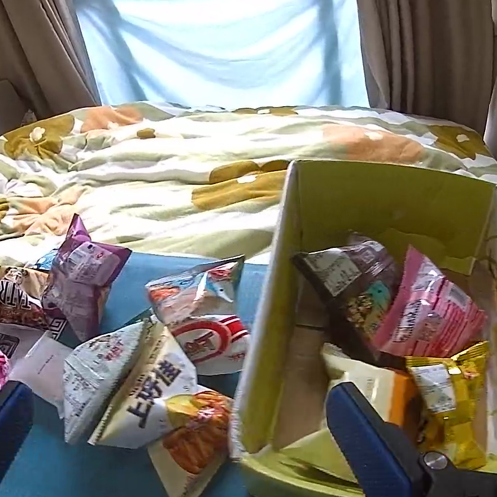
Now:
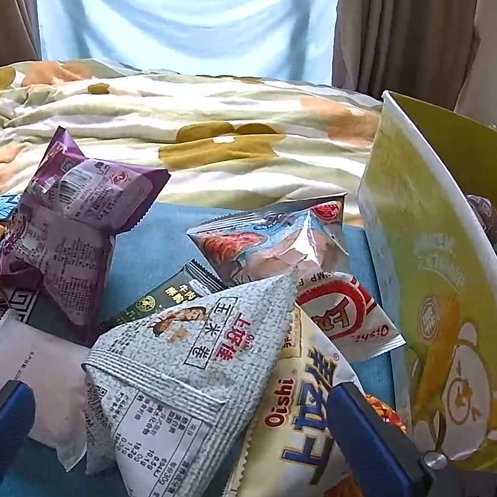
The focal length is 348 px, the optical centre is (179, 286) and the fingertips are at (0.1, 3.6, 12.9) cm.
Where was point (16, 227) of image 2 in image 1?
[50, 281]
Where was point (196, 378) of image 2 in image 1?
[95, 367]
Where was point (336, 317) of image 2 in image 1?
[203, 343]
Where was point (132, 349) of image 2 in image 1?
[80, 353]
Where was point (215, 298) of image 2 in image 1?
[119, 330]
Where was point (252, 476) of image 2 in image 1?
[114, 417]
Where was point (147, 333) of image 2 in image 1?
[87, 346]
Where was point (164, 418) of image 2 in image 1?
[81, 384]
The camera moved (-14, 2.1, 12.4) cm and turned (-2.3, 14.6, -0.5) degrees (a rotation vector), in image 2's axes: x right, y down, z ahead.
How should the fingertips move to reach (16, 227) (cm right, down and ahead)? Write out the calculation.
In image 1: (50, 281)
Lens distortion: noticeable, but triangulation still works here
Corrected for the turn = (50, 281) rotated by (2.3, -14.6, 0.5) degrees = (-64, 263)
Disparity in x = -64 - 16 = -80 px
Pixels from centre = -64 - 179 = -243 px
Depth = (focal length × move right - pixels from centre × move ahead) / disparity = (348 × (-14) - (-243) × 12.4) / (-80) = (-4872 - (-3013.2)) / (-80) = -1858.8 / (-80) = 23.2 cm
Right of the camera ≈ -12.0 cm
Down from the camera ≈ -4.3 cm
Offset = (right, down, depth) - fingertips = (-12.0, -4.3, 23.2) - (0.1, 3.6, 12.9) = (-12.1, -7.9, 10.3) cm
Between the fingers? no
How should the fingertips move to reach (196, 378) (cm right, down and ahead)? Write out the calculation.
In image 1: (95, 367)
Lens distortion: small
Corrected for the turn = (95, 367) rotated by (2.3, -14.6, 0.5) degrees = (-7, 359)
Disparity in x = -7 - 196 = -203 px
Pixels from centre = -7 - 179 = -186 px
Depth = (focal length × move right - pixels from centre × move ahead) / disparity = (348 × (-14) - (-186) × 12.4) / (-203) = (-4872 - (-2306.4)) / (-203) = -2565.6 / (-203) = 12.6 cm
Right of the camera = (x - centre x) × depth / focal length = (196 - 179) × 12.6 / 348 = 0.6 cm
Down from the camera = (y - centre y) × depth / focal length = (378 - 286) × 12.6 / 348 = 3.3 cm
Offset = (right, down, depth) - fingertips = (0.6, 3.3, 12.6) - (0.1, 3.6, 12.9) = (0.5, -0.3, -0.3) cm
Between the fingers? yes
